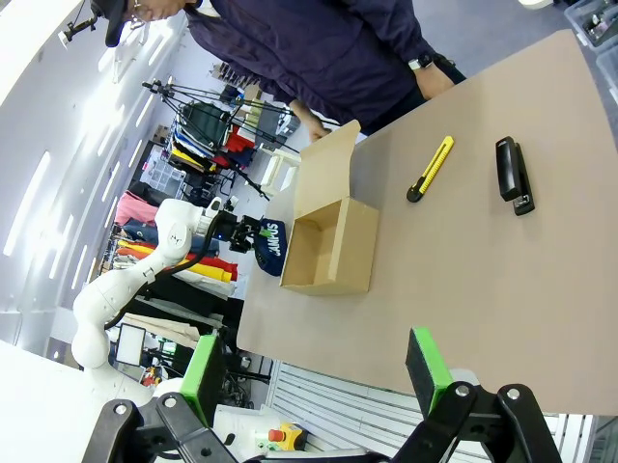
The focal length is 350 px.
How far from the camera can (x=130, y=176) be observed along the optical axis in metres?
5.80

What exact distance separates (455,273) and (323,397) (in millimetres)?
581

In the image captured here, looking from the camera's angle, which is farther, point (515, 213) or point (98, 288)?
point (98, 288)

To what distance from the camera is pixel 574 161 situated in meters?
0.38

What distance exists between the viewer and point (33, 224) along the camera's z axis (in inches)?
118.66

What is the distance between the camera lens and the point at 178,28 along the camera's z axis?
17.452ft

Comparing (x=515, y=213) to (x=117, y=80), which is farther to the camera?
(x=117, y=80)

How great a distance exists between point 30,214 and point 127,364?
272.6 centimetres

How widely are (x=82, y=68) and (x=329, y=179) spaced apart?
11.547 feet

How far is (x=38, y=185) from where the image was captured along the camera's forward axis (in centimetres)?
282.8

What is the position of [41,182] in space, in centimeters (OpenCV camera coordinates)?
(-285.0, -60.6, 289.1)

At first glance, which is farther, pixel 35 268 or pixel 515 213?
pixel 35 268

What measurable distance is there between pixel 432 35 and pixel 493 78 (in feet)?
7.27

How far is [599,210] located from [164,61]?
6.78 meters

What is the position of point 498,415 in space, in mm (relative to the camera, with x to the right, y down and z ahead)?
(57, 53, 85)

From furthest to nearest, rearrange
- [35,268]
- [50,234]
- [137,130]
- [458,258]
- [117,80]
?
[137,130], [117,80], [50,234], [35,268], [458,258]

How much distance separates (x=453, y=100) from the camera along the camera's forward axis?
636mm

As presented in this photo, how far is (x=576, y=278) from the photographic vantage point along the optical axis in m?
0.34

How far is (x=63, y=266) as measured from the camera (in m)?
4.85

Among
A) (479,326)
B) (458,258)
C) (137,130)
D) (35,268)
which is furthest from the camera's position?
(137,130)

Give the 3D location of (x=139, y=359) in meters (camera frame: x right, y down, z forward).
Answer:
(-0.782, 0.548, 1.407)

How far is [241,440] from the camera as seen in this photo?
0.94 meters

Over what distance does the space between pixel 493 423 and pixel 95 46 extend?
163.68 inches
